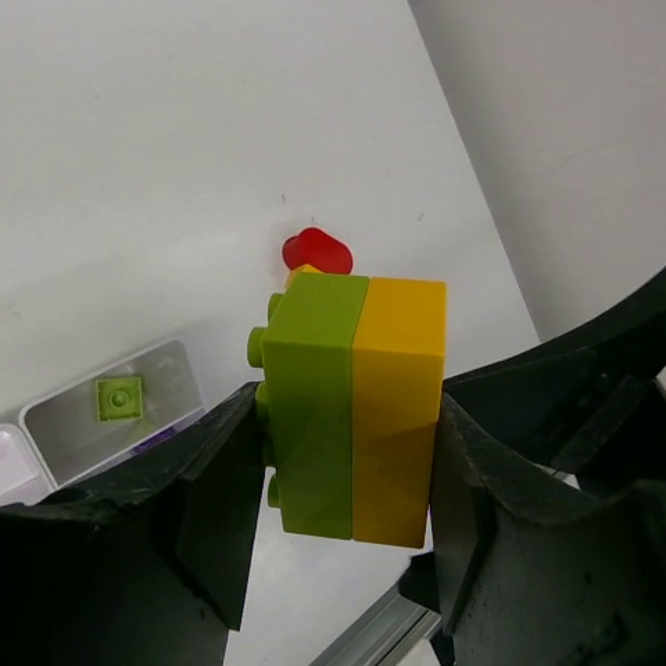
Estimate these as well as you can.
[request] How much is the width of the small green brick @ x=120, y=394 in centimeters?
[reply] 3 centimeters.
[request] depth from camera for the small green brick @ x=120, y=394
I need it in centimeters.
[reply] 41 centimeters.
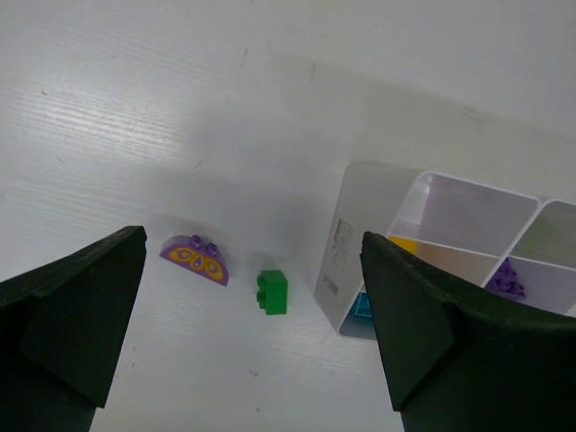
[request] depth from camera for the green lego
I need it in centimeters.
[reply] 35 centimeters.
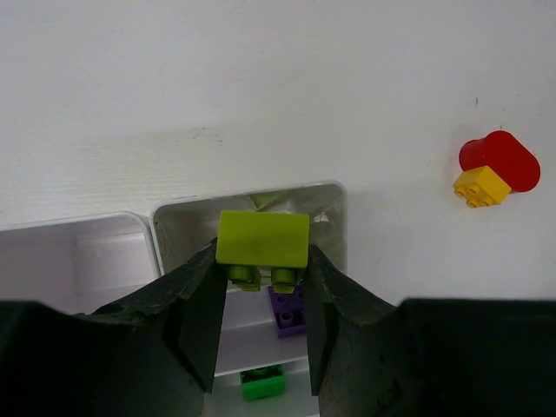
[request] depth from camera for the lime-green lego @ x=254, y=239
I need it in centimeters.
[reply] 12 centimeters.
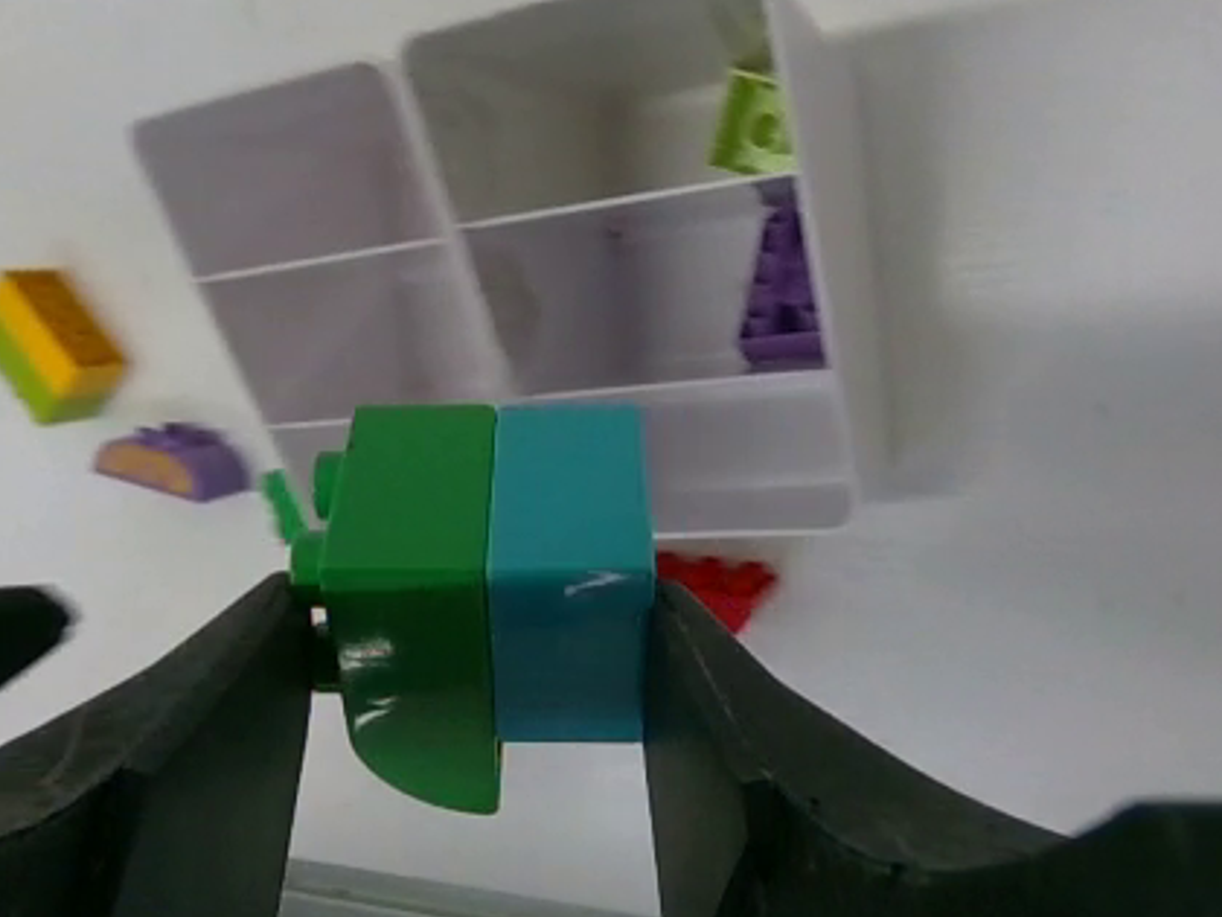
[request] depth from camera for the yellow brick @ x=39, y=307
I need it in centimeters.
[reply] 52 centimeters.
